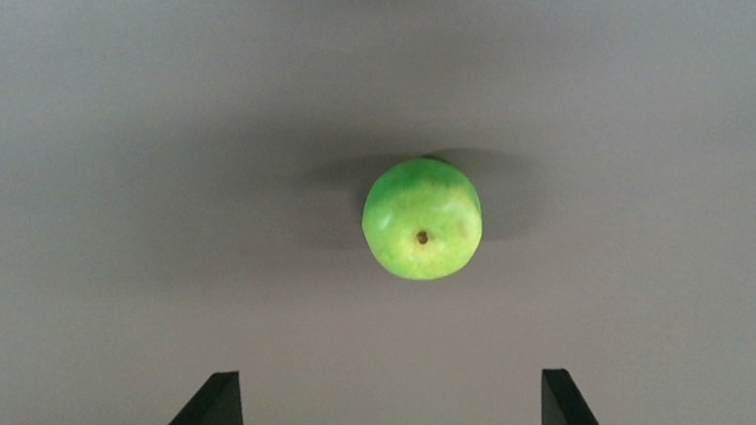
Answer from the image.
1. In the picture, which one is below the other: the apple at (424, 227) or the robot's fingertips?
the robot's fingertips
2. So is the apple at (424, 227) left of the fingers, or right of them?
right
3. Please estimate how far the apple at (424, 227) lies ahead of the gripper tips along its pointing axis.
16.8 cm
